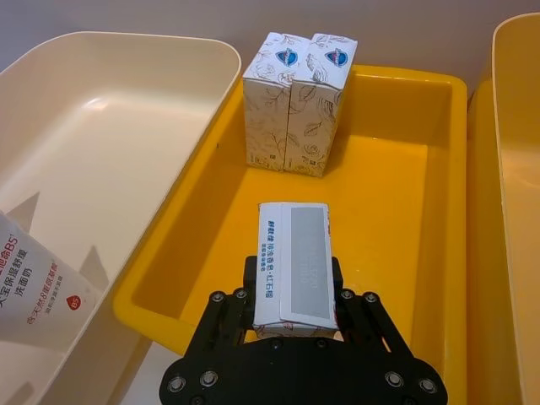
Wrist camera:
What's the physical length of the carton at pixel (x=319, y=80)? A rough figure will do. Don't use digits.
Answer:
eleven centimetres
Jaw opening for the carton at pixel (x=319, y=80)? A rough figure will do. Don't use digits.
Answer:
three centimetres
